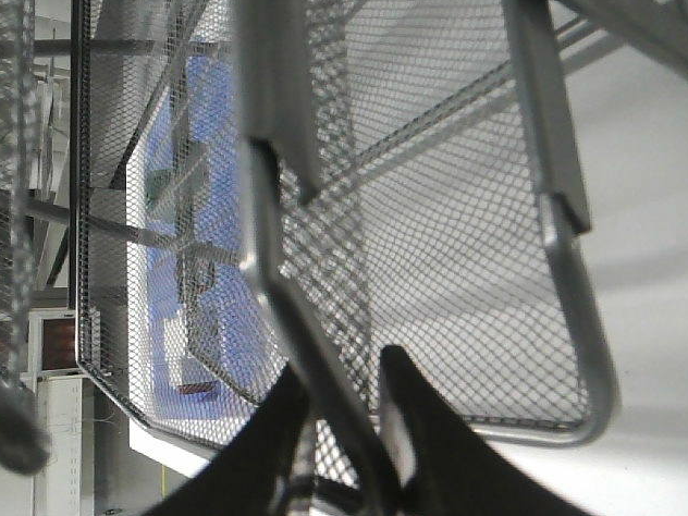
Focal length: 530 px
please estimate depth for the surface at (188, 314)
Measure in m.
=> 0.279m
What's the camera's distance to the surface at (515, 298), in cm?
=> 20.5cm
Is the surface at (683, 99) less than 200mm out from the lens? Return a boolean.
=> true
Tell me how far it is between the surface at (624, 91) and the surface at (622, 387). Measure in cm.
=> 9.3cm
